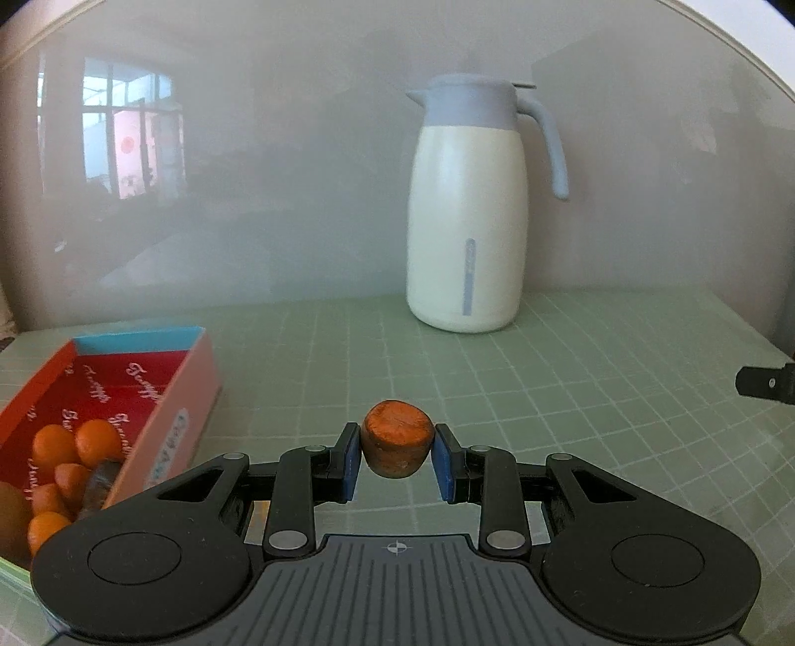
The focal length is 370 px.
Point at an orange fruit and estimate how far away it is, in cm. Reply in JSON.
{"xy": [396, 443], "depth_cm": 13.1}
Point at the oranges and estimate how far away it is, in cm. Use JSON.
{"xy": [97, 439], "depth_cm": 19.0}
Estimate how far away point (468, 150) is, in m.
0.312
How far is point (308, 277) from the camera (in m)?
0.479
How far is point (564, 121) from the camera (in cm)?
40.3
